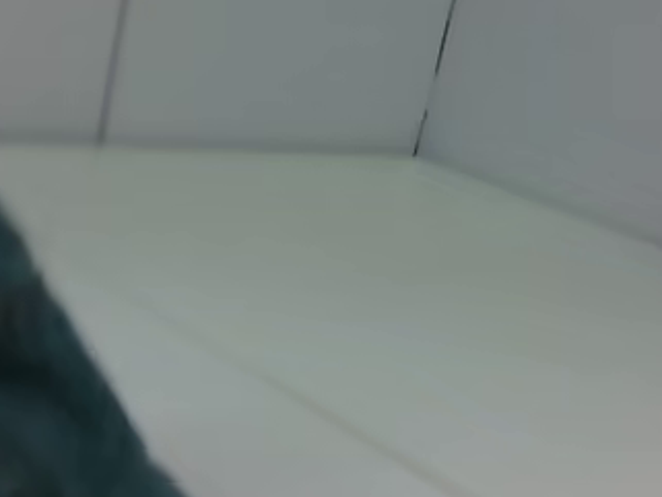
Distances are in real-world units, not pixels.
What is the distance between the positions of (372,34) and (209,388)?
630 millimetres

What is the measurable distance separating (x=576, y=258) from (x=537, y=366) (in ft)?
0.98

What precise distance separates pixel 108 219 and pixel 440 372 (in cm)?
24.4

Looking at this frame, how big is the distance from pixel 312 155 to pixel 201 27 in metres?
0.18

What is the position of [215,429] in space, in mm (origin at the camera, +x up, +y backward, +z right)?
(-72, -497, -46)

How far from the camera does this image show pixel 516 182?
1.13m

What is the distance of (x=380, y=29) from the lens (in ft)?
3.65

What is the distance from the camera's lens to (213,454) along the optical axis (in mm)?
471

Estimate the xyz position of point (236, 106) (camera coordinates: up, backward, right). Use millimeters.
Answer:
(120, -1049, -80)

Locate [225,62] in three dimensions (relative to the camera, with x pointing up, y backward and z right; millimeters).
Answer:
(153, -1022, -87)

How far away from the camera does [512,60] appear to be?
1123 mm

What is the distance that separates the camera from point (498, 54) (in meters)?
1.13

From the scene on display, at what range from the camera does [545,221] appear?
1.07 metres

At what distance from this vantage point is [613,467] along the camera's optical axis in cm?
55.8

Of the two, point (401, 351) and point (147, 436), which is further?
point (401, 351)

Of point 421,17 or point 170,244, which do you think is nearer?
point 170,244

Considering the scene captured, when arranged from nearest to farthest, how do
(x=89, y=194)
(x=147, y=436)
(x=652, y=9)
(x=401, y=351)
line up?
(x=147, y=436), (x=401, y=351), (x=89, y=194), (x=652, y=9)

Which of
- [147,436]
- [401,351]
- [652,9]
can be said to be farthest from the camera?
[652,9]

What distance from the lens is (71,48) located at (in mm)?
923

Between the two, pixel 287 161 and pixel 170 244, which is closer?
pixel 170 244

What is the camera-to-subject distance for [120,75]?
3.154ft

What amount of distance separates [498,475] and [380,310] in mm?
206

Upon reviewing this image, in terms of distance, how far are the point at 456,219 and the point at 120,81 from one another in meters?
0.29
